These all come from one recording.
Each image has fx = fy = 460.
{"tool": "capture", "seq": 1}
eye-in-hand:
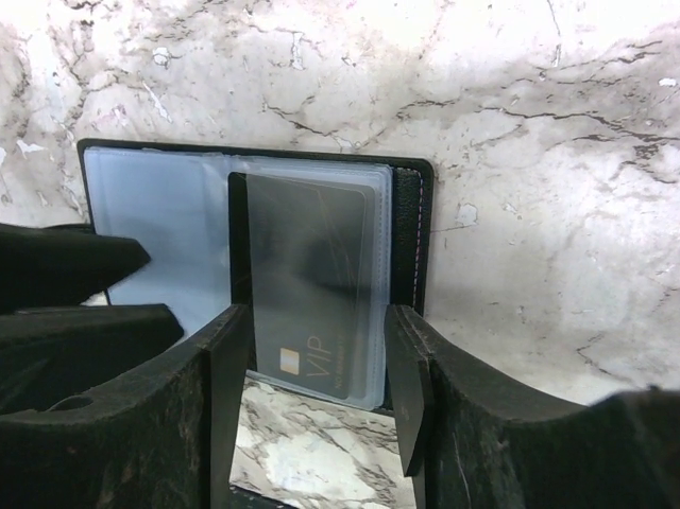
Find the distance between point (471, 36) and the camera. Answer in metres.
0.134 m.

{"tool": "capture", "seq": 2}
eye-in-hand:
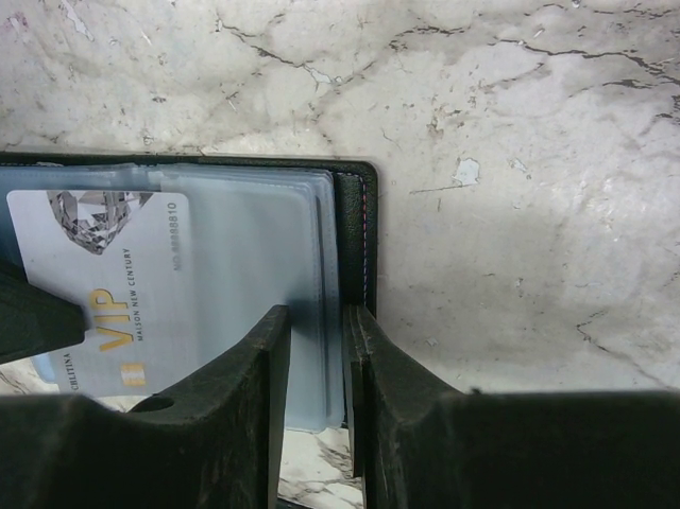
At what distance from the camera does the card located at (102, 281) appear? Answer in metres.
0.155 m.

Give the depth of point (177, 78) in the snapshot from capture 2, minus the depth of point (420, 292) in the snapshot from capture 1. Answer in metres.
-0.023 m.

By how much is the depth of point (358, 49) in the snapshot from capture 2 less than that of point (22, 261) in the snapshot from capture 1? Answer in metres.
0.025 m.

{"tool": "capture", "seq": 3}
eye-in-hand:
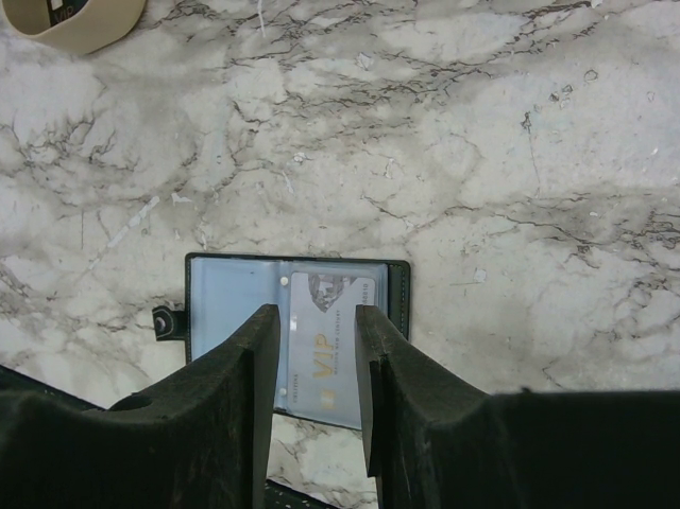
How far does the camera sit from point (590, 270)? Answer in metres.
0.231 m.

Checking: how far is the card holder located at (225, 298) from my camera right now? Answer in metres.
0.302 m.

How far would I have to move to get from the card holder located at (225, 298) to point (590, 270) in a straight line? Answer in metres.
0.214 m.

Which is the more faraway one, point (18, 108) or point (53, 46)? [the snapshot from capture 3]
Point (18, 108).

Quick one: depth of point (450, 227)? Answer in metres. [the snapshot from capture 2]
0.136 m.

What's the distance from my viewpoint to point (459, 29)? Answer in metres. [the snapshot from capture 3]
0.250 m.

